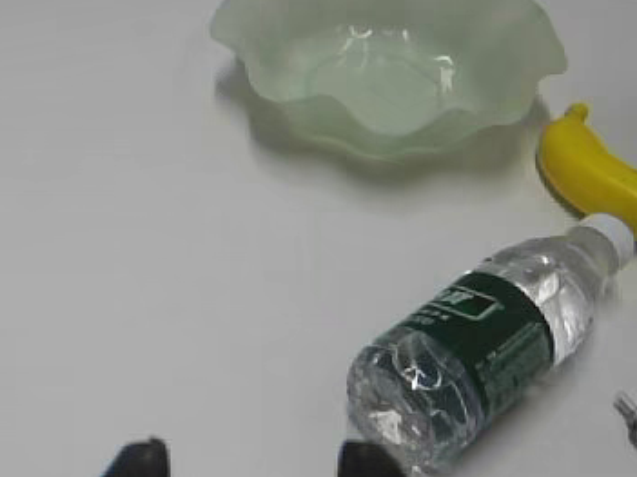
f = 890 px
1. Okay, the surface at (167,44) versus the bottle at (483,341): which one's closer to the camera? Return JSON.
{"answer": "bottle at (483,341)"}
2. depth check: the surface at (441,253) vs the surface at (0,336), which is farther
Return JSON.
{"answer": "surface at (441,253)"}
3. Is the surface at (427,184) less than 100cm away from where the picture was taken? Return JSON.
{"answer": true}
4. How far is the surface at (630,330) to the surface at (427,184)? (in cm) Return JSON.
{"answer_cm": 14.0}
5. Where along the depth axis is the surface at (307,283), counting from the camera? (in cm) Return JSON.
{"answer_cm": 47.4}
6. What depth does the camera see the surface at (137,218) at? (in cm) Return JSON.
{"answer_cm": 49.5}
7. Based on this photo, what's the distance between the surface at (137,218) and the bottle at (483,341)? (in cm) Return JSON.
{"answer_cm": 21.0}
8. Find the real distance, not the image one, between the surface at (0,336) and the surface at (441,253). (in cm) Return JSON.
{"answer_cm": 24.0}
